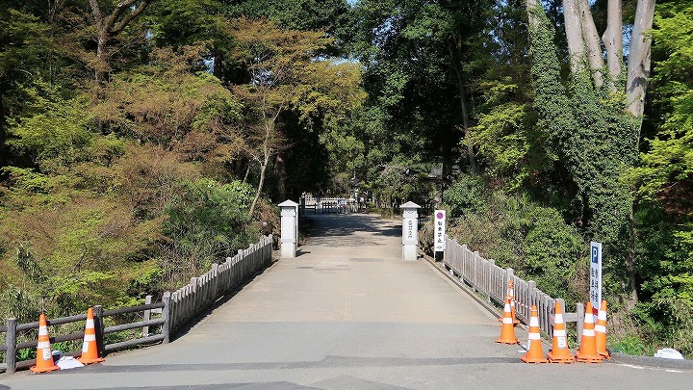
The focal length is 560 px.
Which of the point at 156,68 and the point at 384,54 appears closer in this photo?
the point at 156,68

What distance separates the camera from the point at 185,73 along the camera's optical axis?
23.4 meters

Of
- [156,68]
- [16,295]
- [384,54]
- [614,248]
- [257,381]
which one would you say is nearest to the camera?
[257,381]

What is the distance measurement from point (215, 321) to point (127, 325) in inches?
113

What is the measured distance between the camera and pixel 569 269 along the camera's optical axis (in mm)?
15766

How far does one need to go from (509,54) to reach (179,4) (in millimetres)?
15197

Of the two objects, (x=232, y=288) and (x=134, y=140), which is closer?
(x=232, y=288)

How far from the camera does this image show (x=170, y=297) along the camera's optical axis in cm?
1076

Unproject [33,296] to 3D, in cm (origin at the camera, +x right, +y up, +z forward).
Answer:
(-627, -202, 1130)

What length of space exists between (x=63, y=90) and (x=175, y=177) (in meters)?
7.66

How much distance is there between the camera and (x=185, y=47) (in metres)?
23.6

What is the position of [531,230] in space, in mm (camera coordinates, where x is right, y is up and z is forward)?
(5562, -1069, 16953)

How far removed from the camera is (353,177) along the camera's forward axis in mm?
71938

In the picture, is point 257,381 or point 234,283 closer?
point 257,381

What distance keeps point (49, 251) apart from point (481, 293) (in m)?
10.7

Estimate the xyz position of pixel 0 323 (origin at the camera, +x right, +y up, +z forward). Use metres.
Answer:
(-6.87, -2.54, 11.21)

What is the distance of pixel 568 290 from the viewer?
15281 millimetres

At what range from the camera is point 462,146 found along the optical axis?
33250 millimetres

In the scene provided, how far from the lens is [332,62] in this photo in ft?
96.9

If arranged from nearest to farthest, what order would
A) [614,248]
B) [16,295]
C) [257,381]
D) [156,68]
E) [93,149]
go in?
[257,381] < [16,295] < [614,248] < [93,149] < [156,68]

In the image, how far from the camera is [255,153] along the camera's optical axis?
85.3ft

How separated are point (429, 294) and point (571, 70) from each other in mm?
8554

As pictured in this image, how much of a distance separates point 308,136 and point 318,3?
28.1 feet
